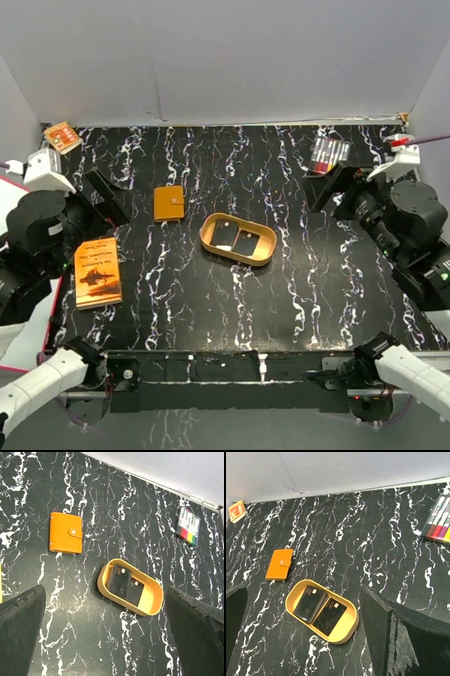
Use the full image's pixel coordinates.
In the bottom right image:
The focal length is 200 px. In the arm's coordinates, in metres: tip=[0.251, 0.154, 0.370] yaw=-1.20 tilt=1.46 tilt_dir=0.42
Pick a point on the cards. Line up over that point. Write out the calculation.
Cards: pixel (331, 617)
Going straight down, the gripper lands at: (378, 658)
Error right in the image ≈ -0.095 m
Error up in the image ≈ 0.100 m
Image right, in the arm's axes = (cos(yaw), sin(yaw)) = (cos(-1.20), sin(-1.20)) = (0.362, -0.932)
Image up, in the arm's axes = (-sin(yaw), cos(yaw)) = (0.932, 0.362)
Move = error right × image right + error up × image up = -0.095 × (0.362, -0.932) + 0.100 × (0.932, 0.362) = (0.059, 0.125) m
Goal = tip + move = (0.251, 0.154) + (0.059, 0.125) = (0.310, 0.279) m
Distance to move = √(0.059² + 0.125²) = 0.138 m
Already lined up (within 0.02 m)? 0.138 ≥ 0.02, so no
